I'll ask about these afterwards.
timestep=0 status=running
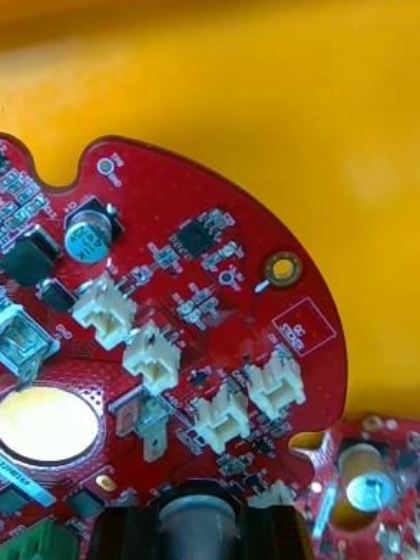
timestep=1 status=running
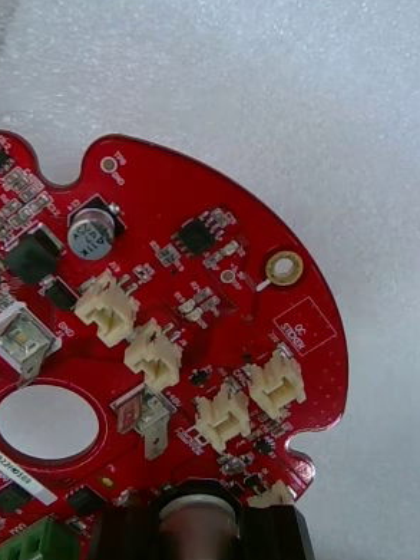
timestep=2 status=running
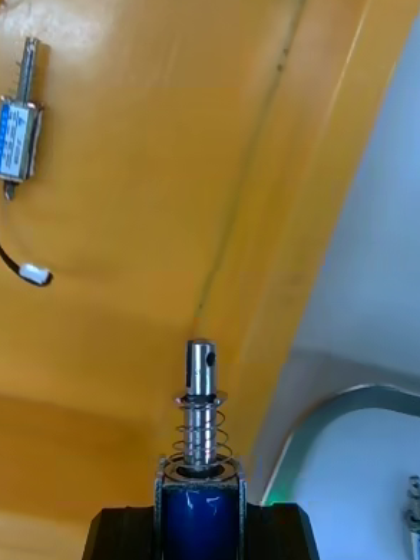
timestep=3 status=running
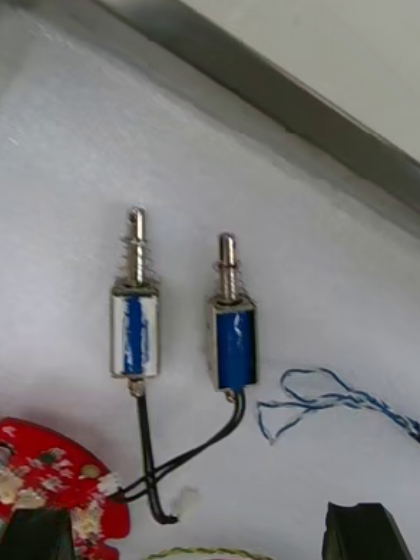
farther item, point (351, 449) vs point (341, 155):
point (351, 449)
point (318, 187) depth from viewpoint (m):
0.186
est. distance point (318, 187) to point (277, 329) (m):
0.052
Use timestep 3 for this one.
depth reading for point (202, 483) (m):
0.221
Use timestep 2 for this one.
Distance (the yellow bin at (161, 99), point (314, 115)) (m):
0.072
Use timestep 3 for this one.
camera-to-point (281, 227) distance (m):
0.189
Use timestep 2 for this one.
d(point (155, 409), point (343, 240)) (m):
0.118
